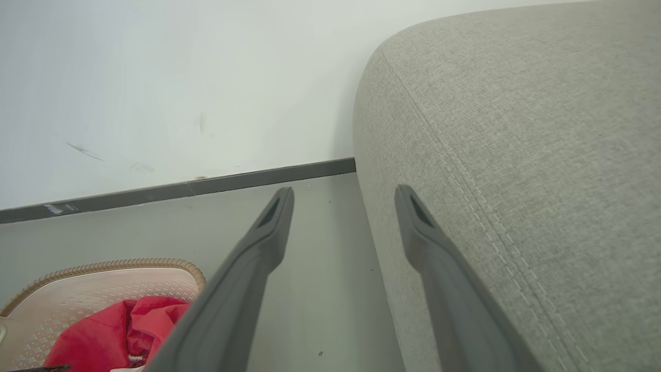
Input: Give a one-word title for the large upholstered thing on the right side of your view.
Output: Sofa
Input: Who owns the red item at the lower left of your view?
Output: Can't tell from a photo
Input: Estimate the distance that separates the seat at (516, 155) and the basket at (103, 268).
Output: Roughly 0.465 m.
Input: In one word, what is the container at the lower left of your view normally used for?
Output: Storage
